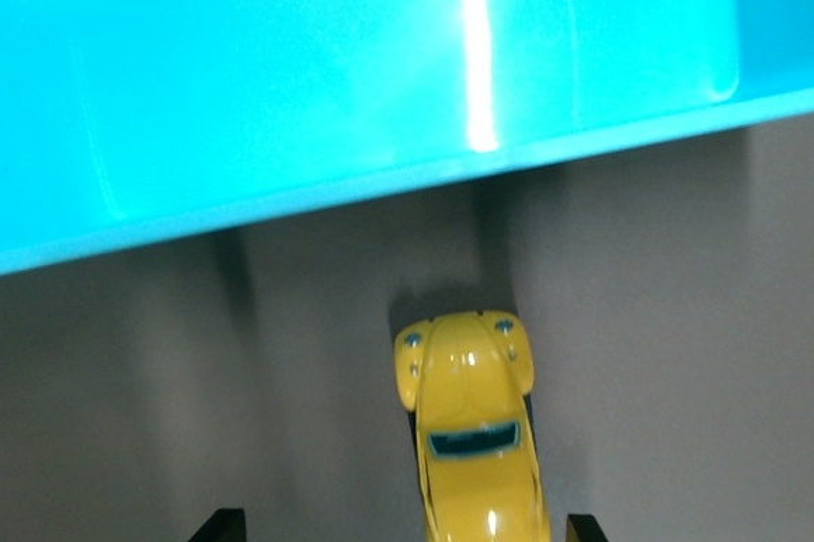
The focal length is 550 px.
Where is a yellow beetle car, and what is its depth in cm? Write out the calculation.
Position in the image: (470, 445)
Endpoints: (417, 456), (533, 444)
Size in the image = √((533 − 417)² + (456 − 444)²) = 117 px
Actual size ≈ 3.9 cm
Distance = focal length × actual size ÷ size in the image = 550 × 3.9 ÷ 117 = 18.3 cm
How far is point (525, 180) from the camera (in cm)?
19.2
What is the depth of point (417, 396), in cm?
18.6
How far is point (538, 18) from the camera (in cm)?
17.8
